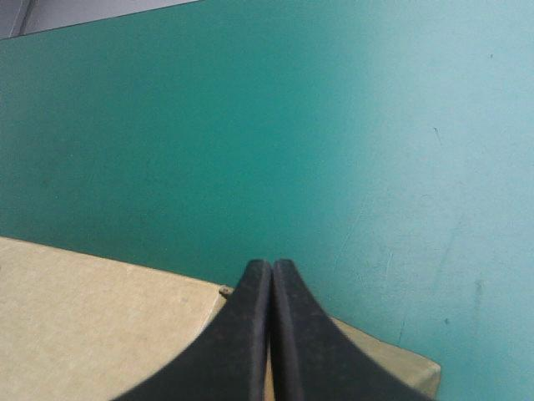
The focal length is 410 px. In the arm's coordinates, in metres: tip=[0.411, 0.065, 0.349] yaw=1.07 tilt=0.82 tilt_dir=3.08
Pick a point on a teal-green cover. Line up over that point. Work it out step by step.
Teal-green cover: at (345, 138)
Spot straight below the gripper: (395, 325)
Offset right in the picture ~ -0.034 m
Offset up in the picture ~ 0.184 m
Picture right, in the arm's axes = (cos(yaw), sin(yaw)) = (cos(1.07), sin(1.07)) = (0.480, 0.877)
Picture up, in the arm's axes = (-sin(yaw), cos(yaw)) = (-0.877, 0.480)
Move = offset right * picture right + offset up * picture up = -0.034 * (0.480, 0.877) + 0.184 * (-0.877, 0.480) = (-0.178, 0.059) m
New position = tip + move = (0.411, 0.065) + (-0.178, 0.059) = (0.233, 0.124) m
Length of the move = sqrt((-0.178)**2 + 0.059**2) = 0.188 m
Lined up to begin with (within 0.02 m)? 0.188 >= 0.02, so no
